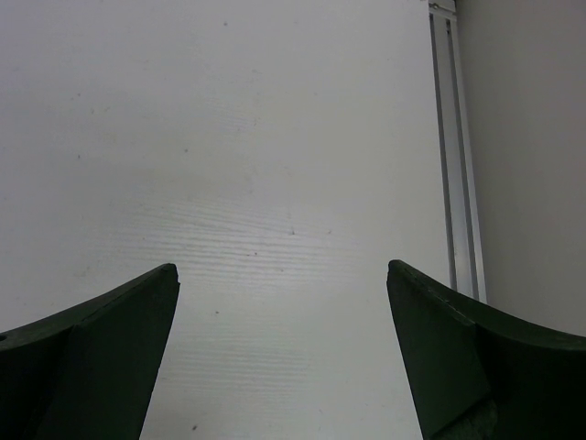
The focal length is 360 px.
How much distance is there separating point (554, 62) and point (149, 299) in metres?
0.470

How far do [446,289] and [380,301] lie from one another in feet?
0.823

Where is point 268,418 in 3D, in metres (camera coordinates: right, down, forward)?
(-0.021, 0.158, 0.291)

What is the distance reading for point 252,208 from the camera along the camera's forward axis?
1.096 ft

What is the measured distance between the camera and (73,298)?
0.271m

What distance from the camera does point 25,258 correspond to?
0.268 m

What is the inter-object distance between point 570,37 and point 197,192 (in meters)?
0.414

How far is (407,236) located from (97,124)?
0.313m

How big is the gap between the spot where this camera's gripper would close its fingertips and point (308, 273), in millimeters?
188

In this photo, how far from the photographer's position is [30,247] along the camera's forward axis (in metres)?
0.271

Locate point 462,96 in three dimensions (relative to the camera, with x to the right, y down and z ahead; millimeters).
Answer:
(225, -169, 482)

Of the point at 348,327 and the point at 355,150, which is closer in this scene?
the point at 348,327

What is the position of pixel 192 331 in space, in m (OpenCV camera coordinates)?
(-0.082, 0.088, 0.291)

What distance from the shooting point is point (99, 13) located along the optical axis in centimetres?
33.6

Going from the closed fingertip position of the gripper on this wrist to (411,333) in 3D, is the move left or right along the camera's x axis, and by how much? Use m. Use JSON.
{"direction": "right", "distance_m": 0.043}

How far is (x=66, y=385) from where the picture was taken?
0.252 feet

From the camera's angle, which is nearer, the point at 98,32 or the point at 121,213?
the point at 121,213

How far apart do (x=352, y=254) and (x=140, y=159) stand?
213 mm

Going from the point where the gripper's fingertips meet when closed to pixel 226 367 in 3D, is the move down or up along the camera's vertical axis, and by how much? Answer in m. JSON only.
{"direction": "down", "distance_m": 0.098}

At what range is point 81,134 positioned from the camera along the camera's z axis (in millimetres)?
304

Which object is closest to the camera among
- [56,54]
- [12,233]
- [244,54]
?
[12,233]

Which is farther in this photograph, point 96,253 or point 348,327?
point 348,327

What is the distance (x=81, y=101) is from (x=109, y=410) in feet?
0.981

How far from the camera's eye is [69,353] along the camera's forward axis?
0.078 m

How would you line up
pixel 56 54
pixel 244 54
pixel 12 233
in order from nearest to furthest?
1. pixel 12 233
2. pixel 56 54
3. pixel 244 54

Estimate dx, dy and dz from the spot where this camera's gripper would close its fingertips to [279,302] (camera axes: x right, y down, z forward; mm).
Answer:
(-8, 51, 169)

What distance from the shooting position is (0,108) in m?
0.289
